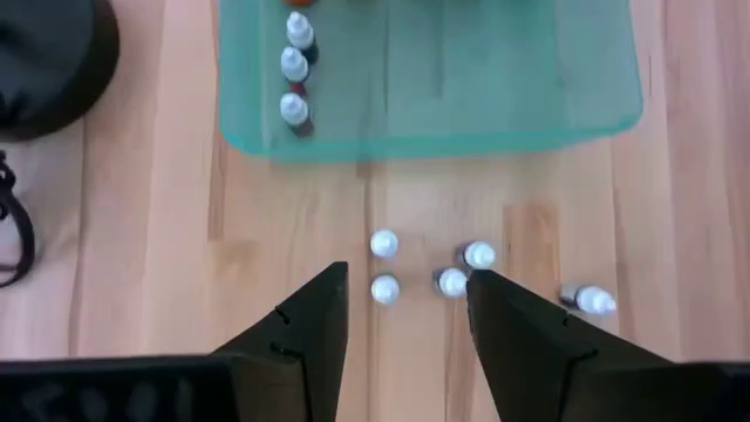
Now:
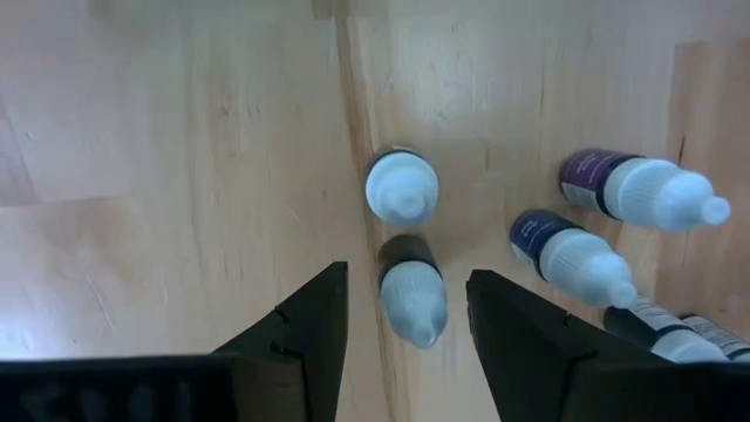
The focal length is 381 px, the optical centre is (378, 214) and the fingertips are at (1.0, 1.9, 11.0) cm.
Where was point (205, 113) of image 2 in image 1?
[306, 210]
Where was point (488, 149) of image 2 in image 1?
[424, 236]
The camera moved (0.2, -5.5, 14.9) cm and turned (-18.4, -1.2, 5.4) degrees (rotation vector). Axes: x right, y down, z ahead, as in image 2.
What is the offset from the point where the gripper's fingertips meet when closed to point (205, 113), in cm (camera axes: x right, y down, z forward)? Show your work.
In image 1: (306, 210)
Lens distortion: small
Without the rotation = (306, 210) rotated by (18.4, 1.2, -5.4) degrees = (305, 90)
Disparity in x = 305 - 205 = 100 px
Pixels from centre = 305 - 378 = -73 px
Depth = (focal length × move right - pixels from centre × move ahead) / disparity = (381 × 0.2 - (-73) × 14.9) / 100 = (76.2 - (-1087.7)) / 100 = 1163.9 / 100 = 11.6 cm
Right of the camera = (x - centre x) × depth / focal length = (205 - 378) × 11.6 / 381 = -5.3 cm
Down from the camera = (y - centre y) × depth / focal length = (113 - 214) × 11.6 / 381 = -3.1 cm
Offset = (right, down, depth) - fingertips = (-5.3, -3.1, 11.6) - (1.0, 1.9, 11.0) = (-6.3, -5.0, 0.6) cm
Is that point where the fingertips would close? no
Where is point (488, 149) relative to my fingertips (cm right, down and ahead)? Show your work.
In image 1: (424, 236)
Lens distortion: small
Without the rotation = (424, 236) rotated by (18.4, 1.2, -5.4) degrees = (430, 106)
Disparity in x = 430 - 488 = -58 px
Pixels from centre = 430 - 378 = 52 px
Depth = (focal length × move right - pixels from centre × move ahead) / disparity = (381 × 0.2 - 52 × 14.9) / (-58) = (76.2 - 774.8) / (-58) = -698.6 / (-58) = 12.0 cm
Right of the camera = (x - centre x) × depth / focal length = (488 - 378) × 12.0 / 381 = 3.5 cm
Down from the camera = (y - centre y) × depth / focal length = (149 - 214) × 12.0 / 381 = -2.0 cm
Offset = (right, down, depth) - fingertips = (3.5, -2.0, 12.0) - (1.0, 1.9, 11.0) = (2.5, -3.9, 1.0) cm
Is that point where the fingertips would close? no
